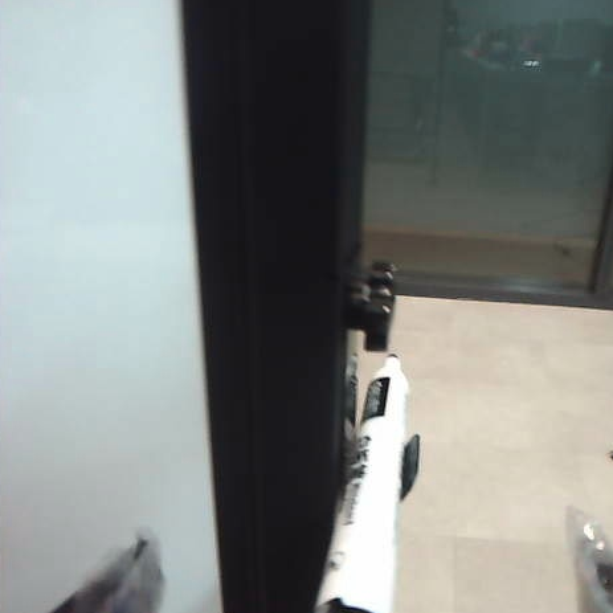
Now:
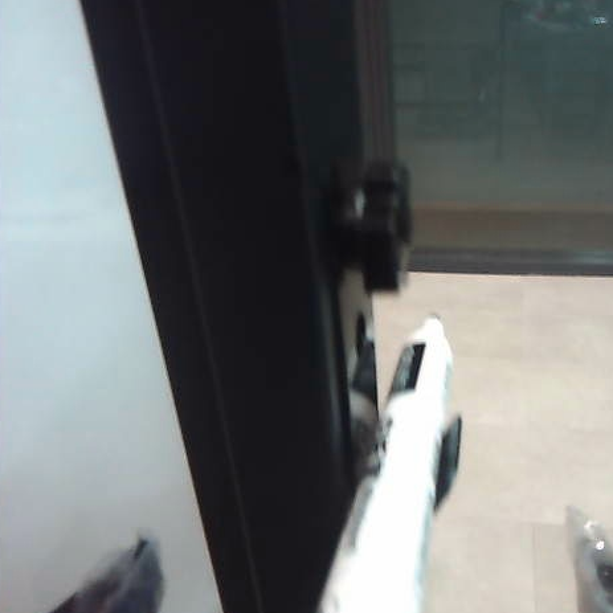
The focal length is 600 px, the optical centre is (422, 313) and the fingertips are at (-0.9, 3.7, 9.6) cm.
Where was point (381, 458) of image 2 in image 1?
[363, 463]
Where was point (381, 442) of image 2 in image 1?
[362, 453]
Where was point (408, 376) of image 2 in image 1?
[378, 404]
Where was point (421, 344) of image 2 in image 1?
[386, 378]
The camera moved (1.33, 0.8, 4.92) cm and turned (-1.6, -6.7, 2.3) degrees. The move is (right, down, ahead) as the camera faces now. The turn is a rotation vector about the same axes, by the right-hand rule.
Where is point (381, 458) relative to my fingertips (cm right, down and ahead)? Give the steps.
In image 1: (363, 463)
Lens distortion: small
Without the rotation = (363, 463) rotated by (1.6, 6.7, -2.3) degrees = (439, 446)
Parallax in x = 439 - 381 = 58 px
Pixels from centre = 439 - 422 = 17 px
Depth = (focal length * move right - pixels from centre * move ahead) / parallax = (600 * 1.33 - 17 * 4.92) / 58 = (798 - 83.64) / 58 = 714.36 / 58 = 12.3 cm
Right of the camera = (x - centre x) * depth / focal length = (381 - 422) * 12.3 / 600 = -0.8 cm
Down from the camera = (y - centre y) * depth / focal length = (458 - 313) * 12.3 / 600 = 3.0 cm
Offset = (right, down, depth) - fingertips = (-0.8, 3.0, 12.3) - (-0.9, 3.7, 9.6) = (0.1, -0.7, 2.7) cm
Is that point where the fingertips would close? no
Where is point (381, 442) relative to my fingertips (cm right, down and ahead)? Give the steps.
In image 1: (362, 453)
Lens distortion: small
Without the rotation = (362, 453) rotated by (1.6, 6.7, -2.3) degrees = (438, 436)
Parallax in x = 438 - 381 = 57 px
Pixels from centre = 438 - 422 = 16 px
Depth = (focal length * move right - pixels from centre * move ahead) / parallax = (600 * 1.33 - 16 * 4.92) / 57 = (798 - 78.72) / 57 = 719.28 / 57 = 12.6 cm
Right of the camera = (x - centre x) * depth / focal length = (381 - 422) * 12.6 / 600 = -0.9 cm
Down from the camera = (y - centre y) * depth / focal length = (442 - 313) * 12.6 / 600 = 2.7 cm
Offset = (right, down, depth) - fingertips = (-0.9, 2.7, 12.6) - (-0.9, 3.7, 9.6) = (0.0, -1.0, 3.0) cm
Is that point where the fingertips would close? no
